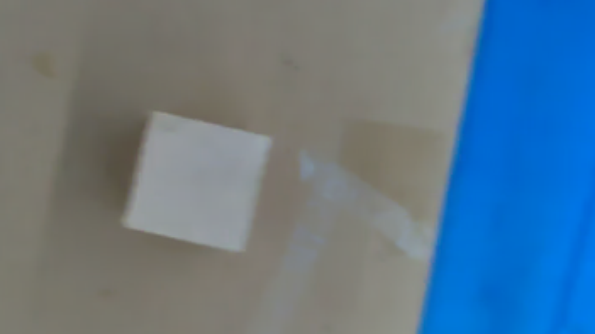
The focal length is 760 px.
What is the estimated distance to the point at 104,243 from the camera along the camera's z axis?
42.3 centimetres

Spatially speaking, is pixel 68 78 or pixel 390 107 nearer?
pixel 68 78

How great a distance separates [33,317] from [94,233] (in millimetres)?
59

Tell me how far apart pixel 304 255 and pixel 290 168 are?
0.050 metres

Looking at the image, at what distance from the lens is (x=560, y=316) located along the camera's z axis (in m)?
0.466

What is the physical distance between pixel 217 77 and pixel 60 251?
0.132 m

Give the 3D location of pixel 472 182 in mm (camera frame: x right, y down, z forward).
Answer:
(101, 9, 456)

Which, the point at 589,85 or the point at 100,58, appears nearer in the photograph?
the point at 100,58

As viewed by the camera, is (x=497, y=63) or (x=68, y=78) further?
(x=497, y=63)

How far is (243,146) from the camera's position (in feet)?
1.216

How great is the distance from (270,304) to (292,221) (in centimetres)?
5.0

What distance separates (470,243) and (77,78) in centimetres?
24.4

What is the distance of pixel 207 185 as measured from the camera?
36.8cm

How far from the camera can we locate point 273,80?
0.433 meters

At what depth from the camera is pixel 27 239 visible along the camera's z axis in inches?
16.41

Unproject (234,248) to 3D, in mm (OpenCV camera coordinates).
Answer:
(-31, 40, 372)

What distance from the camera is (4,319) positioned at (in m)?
0.417

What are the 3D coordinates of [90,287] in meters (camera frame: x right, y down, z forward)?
(-0.117, 0.068, 0.423)

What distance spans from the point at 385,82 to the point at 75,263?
20.4 cm

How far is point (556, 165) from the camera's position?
462 millimetres

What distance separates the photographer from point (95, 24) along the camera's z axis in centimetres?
41.8
